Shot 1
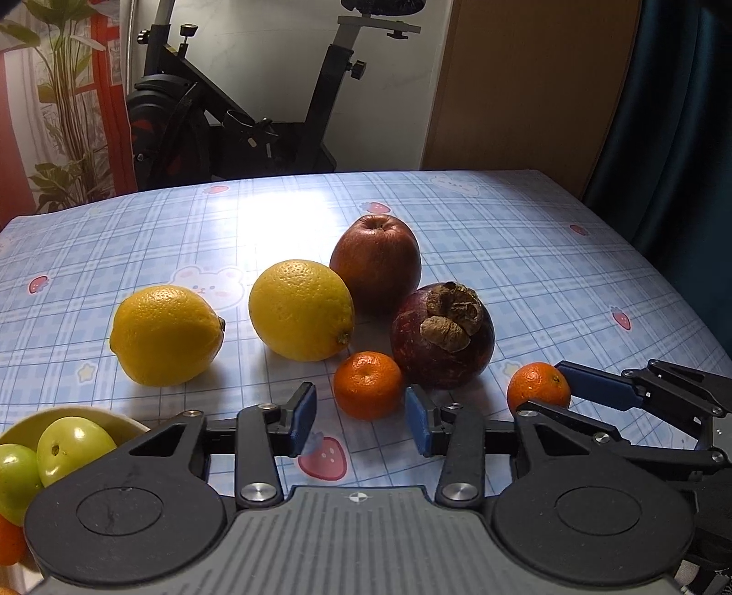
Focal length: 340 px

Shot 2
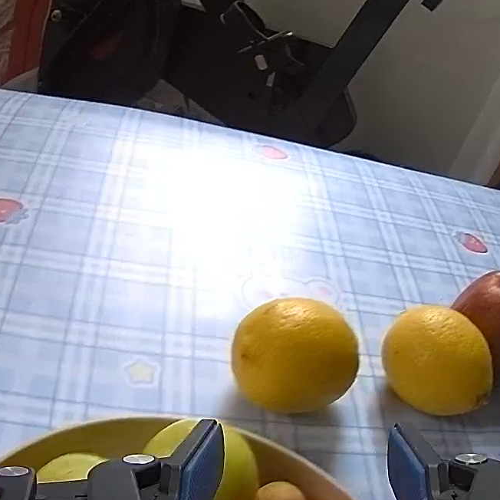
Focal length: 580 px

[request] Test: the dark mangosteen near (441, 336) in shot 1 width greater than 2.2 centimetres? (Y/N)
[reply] Y
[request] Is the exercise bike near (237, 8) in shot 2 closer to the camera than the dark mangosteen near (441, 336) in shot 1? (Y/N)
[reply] N
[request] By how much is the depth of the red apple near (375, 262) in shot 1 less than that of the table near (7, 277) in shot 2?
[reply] 7.2 centimetres
